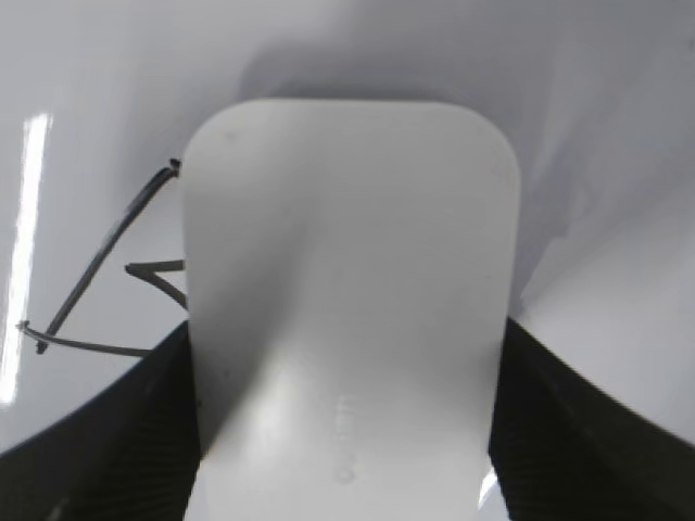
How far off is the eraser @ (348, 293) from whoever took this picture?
98 millimetres
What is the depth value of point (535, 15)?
119 millimetres
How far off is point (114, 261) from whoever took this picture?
155 millimetres
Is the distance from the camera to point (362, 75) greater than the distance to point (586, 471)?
yes
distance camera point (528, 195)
134 millimetres
